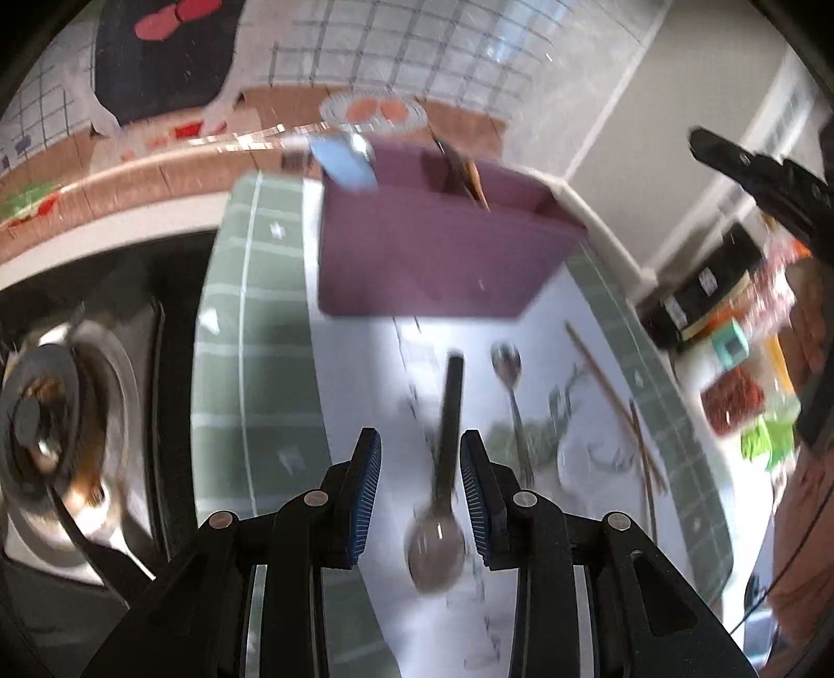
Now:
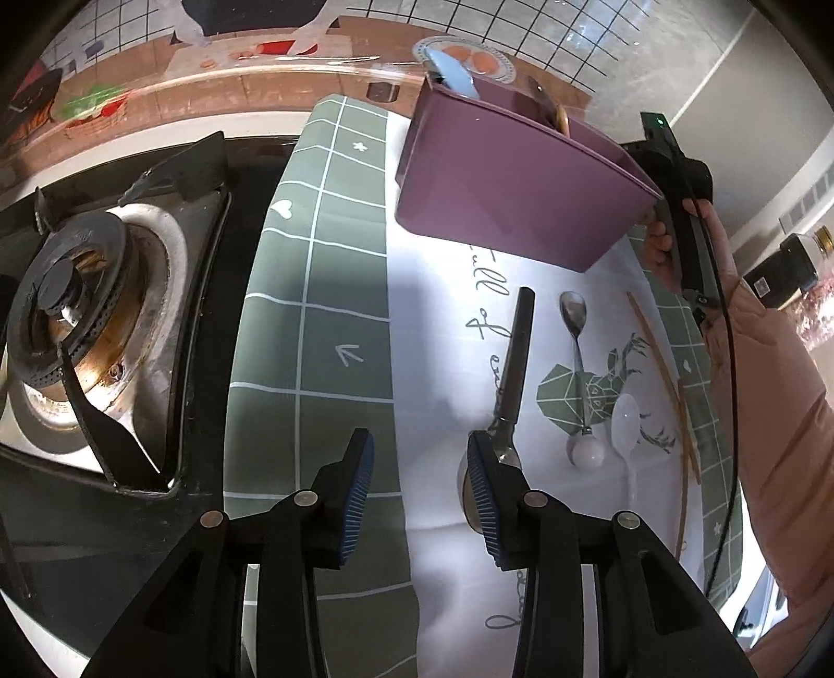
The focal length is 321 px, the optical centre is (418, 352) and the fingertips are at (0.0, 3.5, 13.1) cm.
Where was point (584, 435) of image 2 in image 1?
[529, 483]
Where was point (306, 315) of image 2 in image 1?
[247, 428]
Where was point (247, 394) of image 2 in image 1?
[211, 508]
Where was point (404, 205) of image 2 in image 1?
[322, 294]
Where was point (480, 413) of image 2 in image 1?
[418, 490]
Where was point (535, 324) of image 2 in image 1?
[466, 389]
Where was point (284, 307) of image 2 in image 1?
[226, 427]
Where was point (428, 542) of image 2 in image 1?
[391, 611]
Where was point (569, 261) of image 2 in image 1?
[501, 309]
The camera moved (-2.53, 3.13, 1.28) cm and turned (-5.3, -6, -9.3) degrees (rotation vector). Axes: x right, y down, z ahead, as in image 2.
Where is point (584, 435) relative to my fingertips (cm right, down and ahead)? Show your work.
In image 1: (529, 483)
Lens distortion: too large to triangulate
Depth by eye ≈ 18.0 cm
Right of the camera ≈ 10.6 cm
Down from the camera ≈ 5.3 cm
From the fingertips = (right, down, depth) − fingertips = (10.6, 5.3, 18.0) − (0.0, 3.5, 13.1) = (10.6, 1.8, 4.9) cm
Would closing now pinch that exact spot? no
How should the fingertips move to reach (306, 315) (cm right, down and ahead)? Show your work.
In image 1: (247, 428)
Lens distortion: too large to triangulate
Depth by eye ≈ 15.6 cm
Right of the camera ≈ -5.7 cm
Down from the camera ≈ -1.9 cm
From the fingertips = (right, down, depth) − fingertips = (-5.7, -1.9, 15.6) − (0.0, 3.5, 13.1) = (-5.7, -5.4, 2.5) cm
Would closing now pinch that exact spot? no
